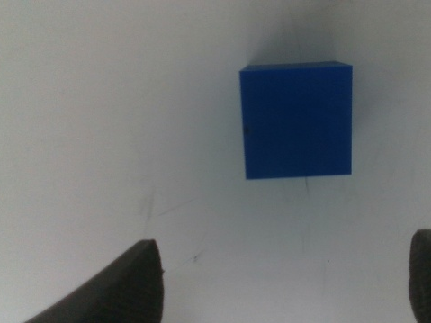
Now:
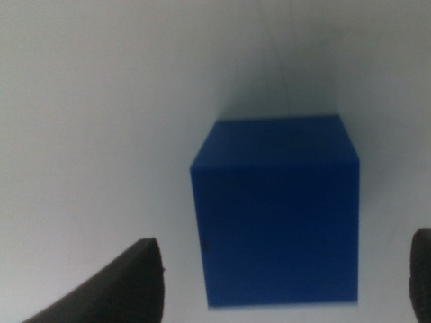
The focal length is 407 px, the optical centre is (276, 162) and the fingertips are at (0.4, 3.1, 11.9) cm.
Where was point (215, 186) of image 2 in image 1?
[255, 85]
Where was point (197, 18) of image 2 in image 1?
out of view
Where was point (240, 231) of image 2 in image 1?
[271, 118]
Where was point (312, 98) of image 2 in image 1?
[317, 49]
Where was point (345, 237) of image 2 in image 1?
[342, 125]
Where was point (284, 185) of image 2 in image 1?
[301, 85]
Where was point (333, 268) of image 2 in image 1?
[334, 148]
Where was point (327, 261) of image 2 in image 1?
[330, 142]
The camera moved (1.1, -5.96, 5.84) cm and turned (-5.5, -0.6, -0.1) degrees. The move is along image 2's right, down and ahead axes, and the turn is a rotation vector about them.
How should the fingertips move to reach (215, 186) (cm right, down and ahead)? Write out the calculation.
In image 1: (255, 85)
Lens distortion: small
With the camera's turn undone = (255, 85) rotated by (5.5, 0.6, 0.1) degrees = (259, 44)
Parallax in y = 44 - 186 = -142 px
Pixels from centre = 44 - 162 = -118 px
Depth = (focal length * move down - pixels from centre * move ahead) / parallax = (407 * (-5.96) - (-118) * 5.84) / (-142) = (-2425.72 - (-689.12)) / (-142) = -1736.6 / (-142) = 12.2 cm
Right of the camera = (x - centre x) * depth / focal length = (215 - 276) * 12.2 / 407 = -1.8 cm
Down from the camera = (y - centre y) * depth / focal length = (186 - 162) * 12.2 / 407 = 0.7 cm
From the fingertips = (right, down, depth) - fingertips = (-1.8, 0.7, 12.2) - (0.4, 3.1, 11.9) = (-2.2, -2.4, 0.3) cm
Between the fingers? no
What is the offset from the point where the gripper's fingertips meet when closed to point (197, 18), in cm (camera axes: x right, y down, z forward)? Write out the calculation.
In image 1: out of view, so can't triangulate
Depth by eye ≈ 15.5 cm
Right of the camera = (x - centre x) * depth / focal length = (197 - 276) * 15.5 / 407 = -3.0 cm
Down from the camera = (y - centre y) * depth / focal length = (18 - 162) * 15.5 / 407 = -5.5 cm
From the fingertips = (right, down, depth) - fingertips = (-3.0, -5.5, 15.5) - (0.4, 3.1, 11.9) = (-3.4, -8.6, 3.6) cm
Between the fingers? no
